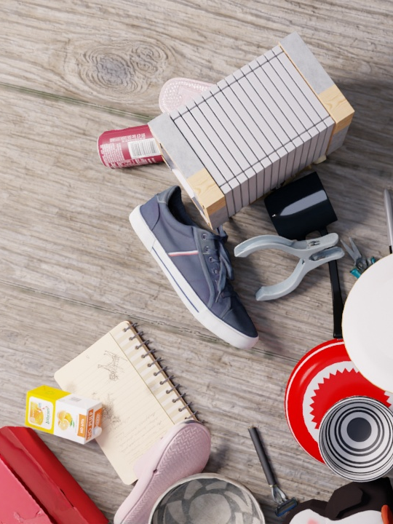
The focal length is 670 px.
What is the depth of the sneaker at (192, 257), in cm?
105.7
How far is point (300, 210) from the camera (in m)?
1.02
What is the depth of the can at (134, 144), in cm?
110.1
